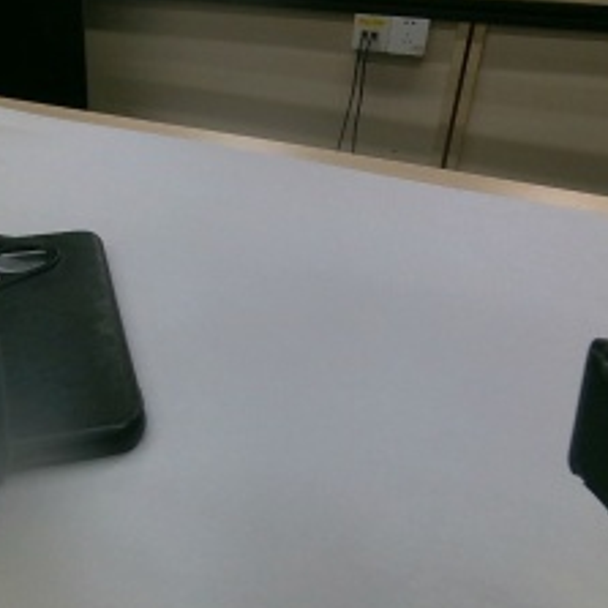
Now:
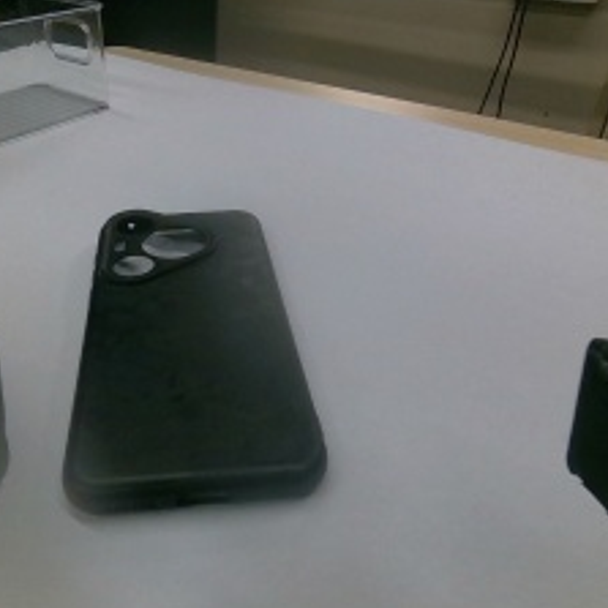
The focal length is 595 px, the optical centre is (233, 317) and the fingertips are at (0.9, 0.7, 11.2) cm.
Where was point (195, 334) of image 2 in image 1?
[33, 332]
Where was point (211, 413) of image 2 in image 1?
[43, 392]
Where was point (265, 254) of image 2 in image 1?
[105, 266]
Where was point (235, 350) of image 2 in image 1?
[69, 342]
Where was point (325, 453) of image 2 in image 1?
[145, 415]
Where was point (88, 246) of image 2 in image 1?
out of view
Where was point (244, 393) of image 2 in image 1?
[74, 375]
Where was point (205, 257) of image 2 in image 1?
[47, 270]
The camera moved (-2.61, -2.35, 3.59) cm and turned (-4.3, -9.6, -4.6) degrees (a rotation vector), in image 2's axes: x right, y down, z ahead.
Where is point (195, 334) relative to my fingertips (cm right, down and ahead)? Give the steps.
Same point in image 1: (33, 332)
Lens distortion: small
With the camera's turn undone = (33, 332) rotated by (4.3, 9.6, 4.6) degrees = (140, 276)
Parallax in y = 276 − 334 = -58 px
Pixels from centre = 276 − 317 = -41 px
Depth = (focal length × move down − pixels from centre × move ahead) ÷ parallax = (595 × (-2.35) − (-41) × 3.59) ÷ (-58) = (-1398.25 − (-147.19)) ÷ (-58) = -1251.06 ÷ (-58) = 21.6 cm
Right of the camera = (x − centre x) × depth ÷ focal length = (195 − 233) × 21.6 ÷ 595 = -1.4 cm
Down from the camera = (y − centre y) × depth ÷ focal length = (334 − 317) × 21.6 ÷ 595 = 0.6 cm
Offset = (right, down, depth) − fingertips = (-1.4, 0.6, 21.6) − (0.9, 0.7, 11.2) = (-2.3, -0.1, 10.4) cm
Between the fingers? no
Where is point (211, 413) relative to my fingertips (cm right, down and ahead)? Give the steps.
Same point in image 1: (43, 392)
Lens distortion: small
With the camera's turn undone = (43, 392) rotated by (4.3, 9.6, 4.6) degrees = (146, 334)
Parallax in y = 334 − 413 = -79 px
Pixels from centre = 334 − 317 = 17 px
Depth = (focal length × move down − pixels from centre × move ahead) ÷ parallax = (595 × (-2.35) − 17 × 3.59) ÷ (-79) = (-1398.25 − 61.03) ÷ (-79) = -1459.28 ÷ (-79) = 18.5 cm
Right of the camera = (x − centre x) × depth ÷ focal length = (211 − 233) × 18.5 ÷ 595 = -0.7 cm
Down from the camera = (y − centre y) × depth ÷ focal length = (413 − 317) × 18.5 ÷ 595 = 3.0 cm
Offset = (right, down, depth) − fingertips = (-0.7, 3.0, 18.5) − (0.9, 0.7, 11.2) = (-1.6, 2.3, 7.3) cm
Between the fingers? no
